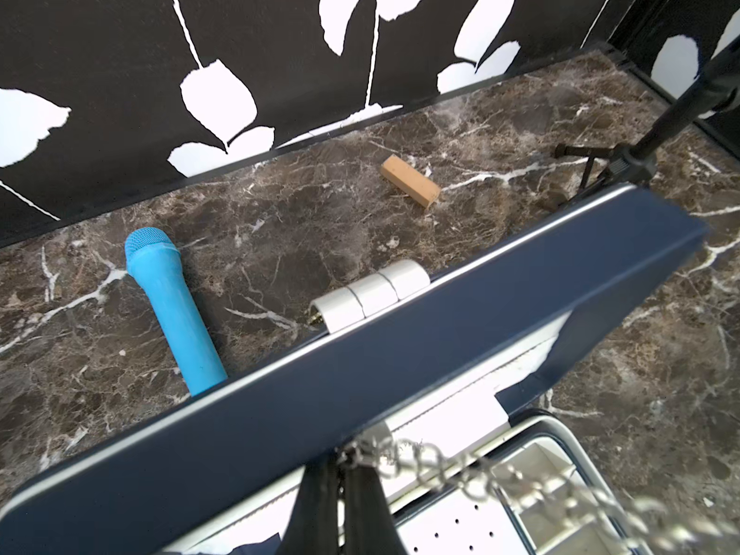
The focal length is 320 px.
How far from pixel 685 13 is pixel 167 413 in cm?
76.9

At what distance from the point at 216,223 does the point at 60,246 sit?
17.9cm

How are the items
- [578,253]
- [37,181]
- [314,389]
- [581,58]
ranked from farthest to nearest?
[581,58] > [37,181] > [578,253] > [314,389]

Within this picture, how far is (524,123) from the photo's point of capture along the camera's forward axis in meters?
0.441

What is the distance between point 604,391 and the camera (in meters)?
0.314

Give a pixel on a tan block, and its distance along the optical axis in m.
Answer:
(411, 182), 0.377 m

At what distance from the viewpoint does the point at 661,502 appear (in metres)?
0.282

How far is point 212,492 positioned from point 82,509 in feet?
0.099

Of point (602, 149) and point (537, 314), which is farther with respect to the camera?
point (602, 149)

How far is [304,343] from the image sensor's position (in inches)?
3.27

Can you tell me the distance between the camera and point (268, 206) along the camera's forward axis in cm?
36.6

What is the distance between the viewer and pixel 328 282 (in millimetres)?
336

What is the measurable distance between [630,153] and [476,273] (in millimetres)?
297

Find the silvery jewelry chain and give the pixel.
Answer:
[434, 464]

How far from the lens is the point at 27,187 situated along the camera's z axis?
316 mm

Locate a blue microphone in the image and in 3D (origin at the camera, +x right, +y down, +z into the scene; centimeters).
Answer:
(176, 309), at (-18.1, 2.8, 27.8)

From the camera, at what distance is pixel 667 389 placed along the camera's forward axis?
1.048 ft

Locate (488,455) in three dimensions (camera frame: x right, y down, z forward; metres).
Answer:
(0.078, 0.112, 0.222)

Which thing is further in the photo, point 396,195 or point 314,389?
point 396,195

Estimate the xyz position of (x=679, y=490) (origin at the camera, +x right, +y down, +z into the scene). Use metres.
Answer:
(0.250, 0.163, 0.287)
